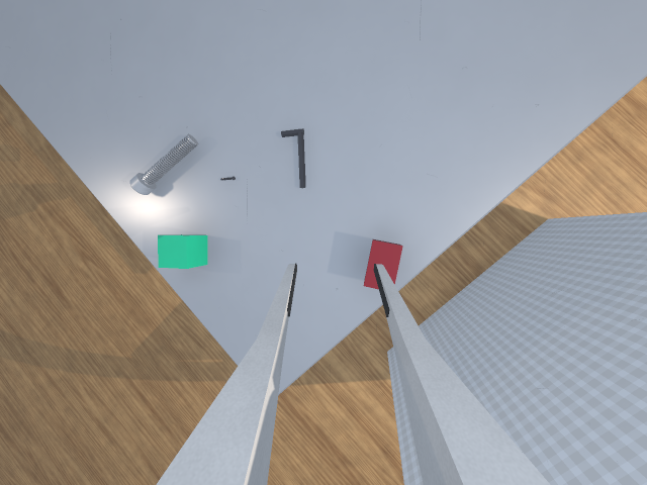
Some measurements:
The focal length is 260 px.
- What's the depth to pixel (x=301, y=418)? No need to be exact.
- 96 cm
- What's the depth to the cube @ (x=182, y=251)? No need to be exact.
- 29 cm
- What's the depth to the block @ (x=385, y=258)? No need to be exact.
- 26 cm
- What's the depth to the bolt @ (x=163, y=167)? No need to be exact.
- 31 cm
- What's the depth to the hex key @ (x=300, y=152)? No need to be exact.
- 29 cm
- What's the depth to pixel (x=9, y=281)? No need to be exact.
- 120 cm
